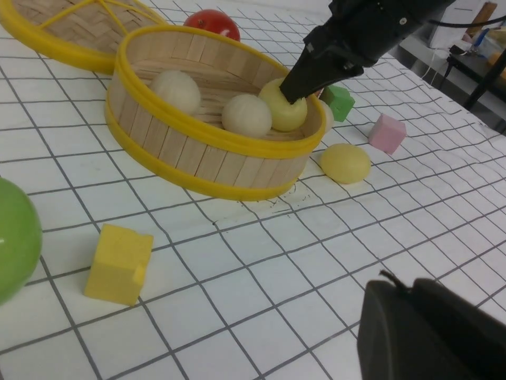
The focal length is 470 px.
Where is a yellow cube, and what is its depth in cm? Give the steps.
Location: (115, 281)
Endpoints: (110, 300), (130, 229)
Size in the image = √((130 - 110)² + (300 - 229)²) = 74 px
Physical size ≈ 4.7 cm
Depth = focal length · physical size / size in the image = 470 · 4.7 / 74 = 29.9 cm
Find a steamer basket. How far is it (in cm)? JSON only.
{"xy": [227, 165], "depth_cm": 40.9}
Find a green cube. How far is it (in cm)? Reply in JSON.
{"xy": [335, 95], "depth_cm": 62.2}
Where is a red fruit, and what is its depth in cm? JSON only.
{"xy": [208, 20], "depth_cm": 56.2}
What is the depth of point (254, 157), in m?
0.408
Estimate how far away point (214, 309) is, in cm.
33.5
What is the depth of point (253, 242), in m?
0.404
